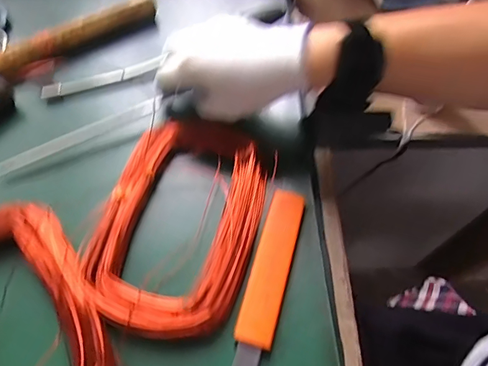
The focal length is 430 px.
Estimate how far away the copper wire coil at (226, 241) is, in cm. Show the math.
Edge pixels: (222, 124), (136, 333)
Physical size ≈ 17.5 cm
Apparent size = √((222 - 136)² + (333 - 124)²) = 226 px
Distance = focal length · physical size / apparent size = 430 · 17.5 / 226 = 33.3 cm
